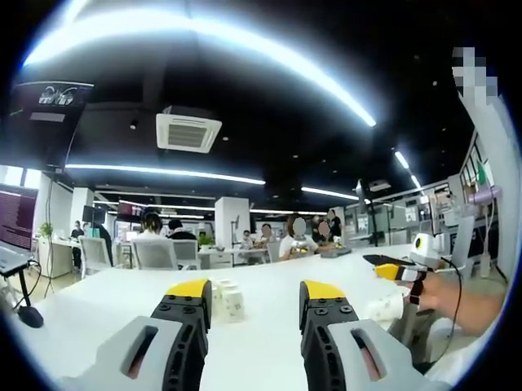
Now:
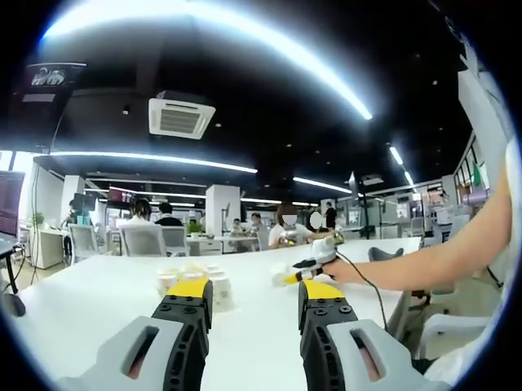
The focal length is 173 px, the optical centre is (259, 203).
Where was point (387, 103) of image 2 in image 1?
[390, 107]
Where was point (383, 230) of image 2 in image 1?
[392, 235]
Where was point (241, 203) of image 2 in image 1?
[250, 214]
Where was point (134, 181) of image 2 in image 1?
[143, 194]
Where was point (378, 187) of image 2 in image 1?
[386, 193]
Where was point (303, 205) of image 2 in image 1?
[312, 214]
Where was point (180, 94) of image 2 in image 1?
[186, 109]
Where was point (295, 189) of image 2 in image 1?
[304, 199]
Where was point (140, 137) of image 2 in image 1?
[149, 151]
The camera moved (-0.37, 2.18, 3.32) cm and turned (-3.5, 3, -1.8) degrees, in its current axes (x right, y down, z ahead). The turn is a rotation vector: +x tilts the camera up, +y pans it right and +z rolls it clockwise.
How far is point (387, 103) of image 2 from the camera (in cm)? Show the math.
In image 1: (390, 107)
Lens distortion: too large to triangulate
Estimated depth ≈ 189.6 cm
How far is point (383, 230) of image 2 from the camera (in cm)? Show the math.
In image 1: (392, 235)
Lens distortion: too large to triangulate
Estimated depth ≈ 379.6 cm
